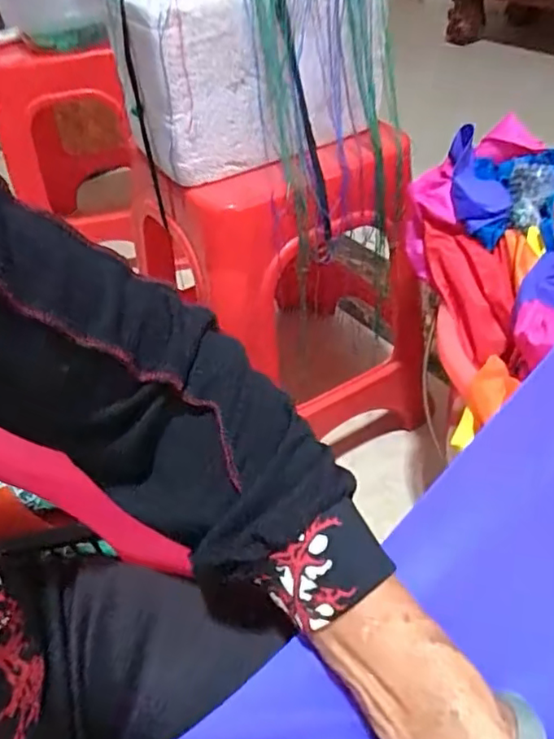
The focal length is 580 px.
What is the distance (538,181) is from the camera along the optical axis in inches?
24.44

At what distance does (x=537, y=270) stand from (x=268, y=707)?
1.537ft

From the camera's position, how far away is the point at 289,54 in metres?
0.594

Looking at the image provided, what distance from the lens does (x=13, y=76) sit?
1106mm

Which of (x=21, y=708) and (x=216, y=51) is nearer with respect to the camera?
(x=21, y=708)

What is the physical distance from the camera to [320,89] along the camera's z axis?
2.072 ft

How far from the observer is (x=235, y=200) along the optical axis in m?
0.632

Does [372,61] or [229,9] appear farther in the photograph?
[372,61]

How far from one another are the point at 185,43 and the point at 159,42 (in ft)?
0.089

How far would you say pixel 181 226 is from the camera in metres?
0.707

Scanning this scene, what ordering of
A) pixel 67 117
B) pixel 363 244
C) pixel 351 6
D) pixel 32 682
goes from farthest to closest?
pixel 67 117 > pixel 363 244 > pixel 351 6 > pixel 32 682

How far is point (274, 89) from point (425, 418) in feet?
1.759

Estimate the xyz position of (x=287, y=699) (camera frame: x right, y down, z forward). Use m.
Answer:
(0.005, 0.165, 0.294)

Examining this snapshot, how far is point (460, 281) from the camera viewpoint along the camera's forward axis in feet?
2.054

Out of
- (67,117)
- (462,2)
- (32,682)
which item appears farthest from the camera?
(462,2)

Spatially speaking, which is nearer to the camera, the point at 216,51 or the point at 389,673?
the point at 389,673

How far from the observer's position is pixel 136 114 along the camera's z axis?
2.108ft

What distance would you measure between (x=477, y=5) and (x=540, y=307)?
6.595ft

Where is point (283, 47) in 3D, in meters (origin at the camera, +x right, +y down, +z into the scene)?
(0.006, -0.326, 0.588)

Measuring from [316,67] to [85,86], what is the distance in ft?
2.026

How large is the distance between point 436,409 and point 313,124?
53.9 centimetres

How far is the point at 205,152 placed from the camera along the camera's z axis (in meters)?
0.624

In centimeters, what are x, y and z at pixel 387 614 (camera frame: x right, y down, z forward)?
(4.9, 10.8, 26.3)
